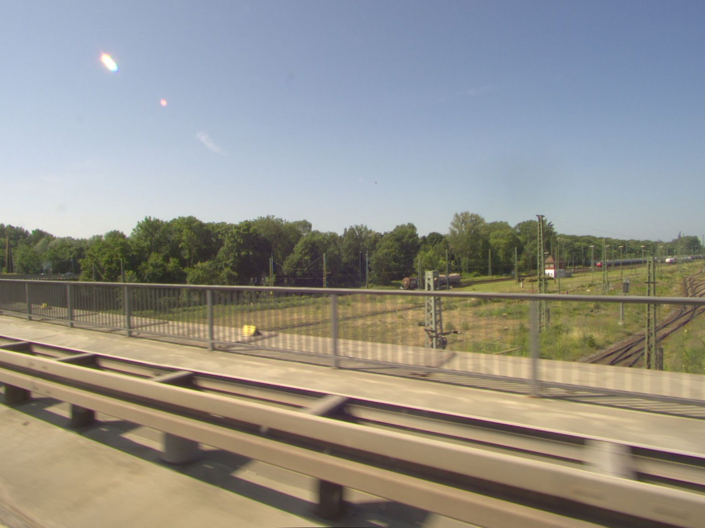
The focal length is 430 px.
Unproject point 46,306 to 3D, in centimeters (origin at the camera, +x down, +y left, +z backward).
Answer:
(97, 739, -1003)

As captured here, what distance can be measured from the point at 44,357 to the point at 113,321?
414 cm

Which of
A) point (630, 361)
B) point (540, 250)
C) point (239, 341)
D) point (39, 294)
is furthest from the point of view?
point (540, 250)

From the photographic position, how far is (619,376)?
1442 inches

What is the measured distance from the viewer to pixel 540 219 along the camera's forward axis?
2114 inches

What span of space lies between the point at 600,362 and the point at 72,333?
145 ft

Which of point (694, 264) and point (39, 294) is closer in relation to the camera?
point (39, 294)

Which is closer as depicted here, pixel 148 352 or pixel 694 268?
pixel 148 352

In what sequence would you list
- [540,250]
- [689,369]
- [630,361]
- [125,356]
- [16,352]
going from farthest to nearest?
[540,250], [630,361], [689,369], [125,356], [16,352]

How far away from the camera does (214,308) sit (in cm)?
673

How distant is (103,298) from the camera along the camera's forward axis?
27.9ft

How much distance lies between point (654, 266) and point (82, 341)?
3567 centimetres

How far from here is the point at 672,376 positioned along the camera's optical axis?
33991mm

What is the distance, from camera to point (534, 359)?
40252 mm

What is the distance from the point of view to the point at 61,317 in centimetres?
953

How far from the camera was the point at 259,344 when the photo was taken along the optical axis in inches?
282

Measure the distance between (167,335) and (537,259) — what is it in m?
52.6

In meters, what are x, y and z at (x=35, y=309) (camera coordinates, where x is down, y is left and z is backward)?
(1.11, 7.93, -10.36)

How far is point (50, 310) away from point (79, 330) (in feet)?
5.70

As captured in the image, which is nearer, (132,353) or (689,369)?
(132,353)

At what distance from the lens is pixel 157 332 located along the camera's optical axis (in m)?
7.46

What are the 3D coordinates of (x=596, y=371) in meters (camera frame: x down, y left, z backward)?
(8.97, -21.00, -38.56)

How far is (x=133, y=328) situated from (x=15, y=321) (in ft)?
12.8
